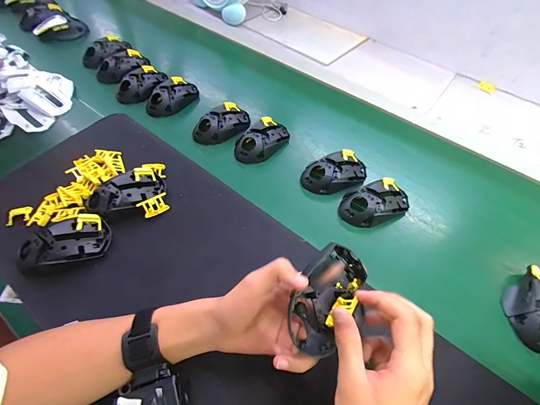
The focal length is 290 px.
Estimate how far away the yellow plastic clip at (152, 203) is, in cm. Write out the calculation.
Edges: (135, 206), (166, 193)
Physical size ≈ 5.0 cm
Size in pixels = √((166 - 135)² + (206 - 193)²) = 34 px
Distance = focal length · physical size / size in pixels = 290 · 5.0 / 34 = 42.6 cm
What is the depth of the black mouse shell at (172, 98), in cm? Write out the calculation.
Edges: (148, 114), (193, 83)
Physical size ≈ 11.1 cm
Size in pixels = √((193 - 148)² + (114 - 83)²) = 55 px
Distance = focal length · physical size / size in pixels = 290 · 11.1 / 55 = 58.5 cm
